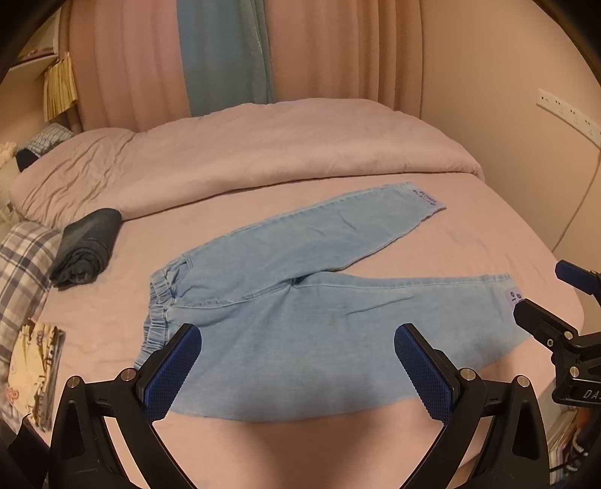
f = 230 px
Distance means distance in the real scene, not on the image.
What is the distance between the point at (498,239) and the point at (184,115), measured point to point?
148.4cm
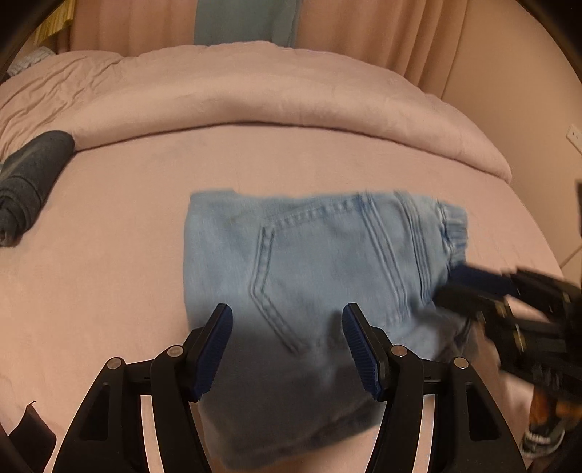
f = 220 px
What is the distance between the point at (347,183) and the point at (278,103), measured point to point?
17.7cm
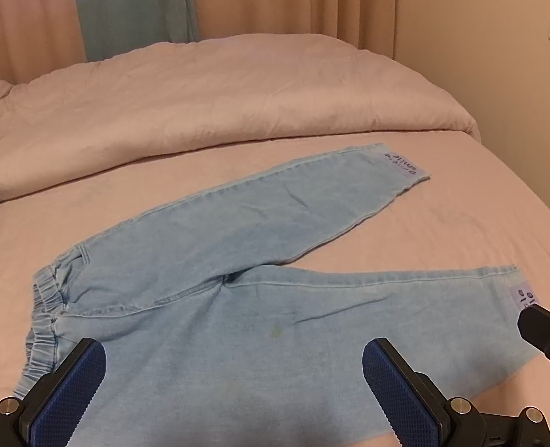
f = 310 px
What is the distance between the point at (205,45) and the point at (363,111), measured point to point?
66.8cm
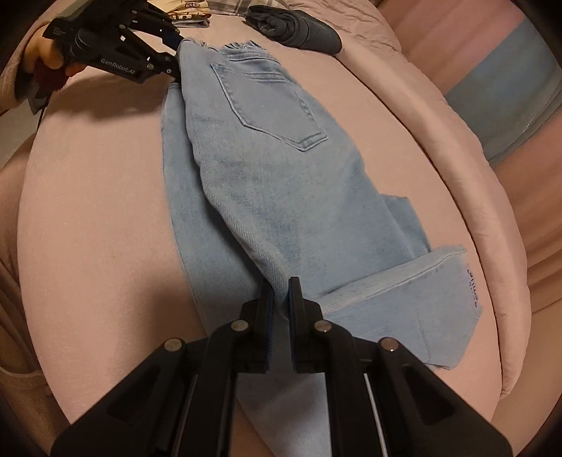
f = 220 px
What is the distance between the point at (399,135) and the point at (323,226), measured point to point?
34.5cm
